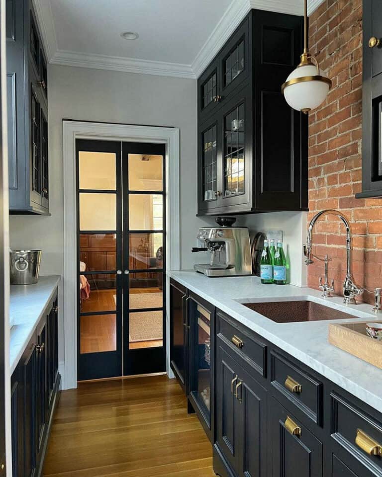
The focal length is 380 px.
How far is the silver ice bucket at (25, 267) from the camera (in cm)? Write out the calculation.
Endpoints: (25, 250), (25, 285)
Physical size ≈ 25.4 cm
Apparent size = 285 - 250 = 35 px
Depth = focal length × physical size / apparent size = 380 × 25.4 / 35 = 275.8 cm
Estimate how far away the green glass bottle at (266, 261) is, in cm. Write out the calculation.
Endpoints: (266, 239), (266, 284)
Physical size ≈ 30.6 cm
Apparent size = 284 - 239 = 45 px
Depth = focal length × physical size / apparent size = 380 × 30.6 / 45 = 258.4 cm
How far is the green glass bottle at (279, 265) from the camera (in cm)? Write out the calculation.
Endpoints: (279, 241), (279, 284)
Physical size ≈ 29.1 cm
Apparent size = 284 - 241 = 43 px
Depth = focal length × physical size / apparent size = 380 × 29.1 / 43 = 257.2 cm
